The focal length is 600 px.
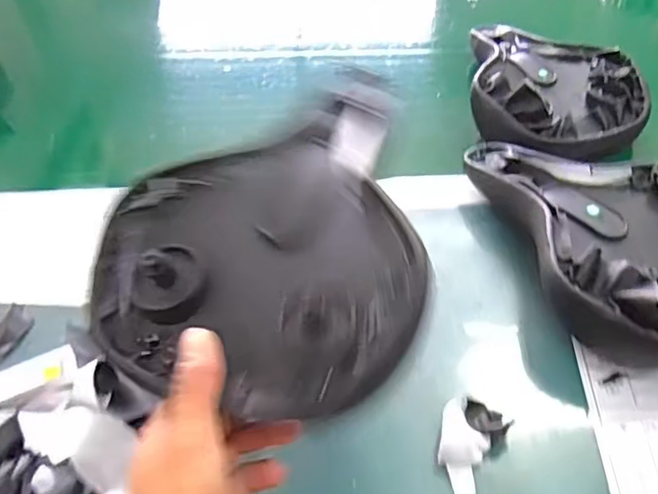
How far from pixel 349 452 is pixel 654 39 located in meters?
1.145

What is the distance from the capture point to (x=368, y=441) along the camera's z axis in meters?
0.407

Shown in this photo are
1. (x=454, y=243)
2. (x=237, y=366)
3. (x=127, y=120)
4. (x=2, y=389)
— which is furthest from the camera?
(x=127, y=120)

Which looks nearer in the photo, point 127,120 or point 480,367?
point 480,367

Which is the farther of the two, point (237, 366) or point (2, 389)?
point (2, 389)

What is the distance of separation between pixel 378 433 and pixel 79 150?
0.782 m

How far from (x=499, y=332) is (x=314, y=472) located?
0.556ft

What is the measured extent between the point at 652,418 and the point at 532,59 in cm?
42.5

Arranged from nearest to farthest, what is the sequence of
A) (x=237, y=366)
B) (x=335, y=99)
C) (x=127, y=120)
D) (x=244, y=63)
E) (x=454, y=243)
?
1. (x=237, y=366)
2. (x=335, y=99)
3. (x=454, y=243)
4. (x=244, y=63)
5. (x=127, y=120)

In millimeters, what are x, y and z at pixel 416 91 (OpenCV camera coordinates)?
(105, -186, 691)

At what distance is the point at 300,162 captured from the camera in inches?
14.77

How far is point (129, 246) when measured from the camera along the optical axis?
353 millimetres

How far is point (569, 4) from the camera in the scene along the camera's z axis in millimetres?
854

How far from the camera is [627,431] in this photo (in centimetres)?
38.9

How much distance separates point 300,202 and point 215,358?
0.104m

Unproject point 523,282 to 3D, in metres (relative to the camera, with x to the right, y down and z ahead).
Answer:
(0.163, 0.030, 0.485)

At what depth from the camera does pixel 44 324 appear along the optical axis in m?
0.494

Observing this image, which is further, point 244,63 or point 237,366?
point 244,63

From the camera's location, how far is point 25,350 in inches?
18.72

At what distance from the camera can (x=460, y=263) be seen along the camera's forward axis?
504 millimetres

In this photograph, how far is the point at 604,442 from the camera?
38.7 centimetres

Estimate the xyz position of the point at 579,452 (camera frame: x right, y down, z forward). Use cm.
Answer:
(16.5, 13.5, 38.4)

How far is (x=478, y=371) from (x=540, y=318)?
72mm
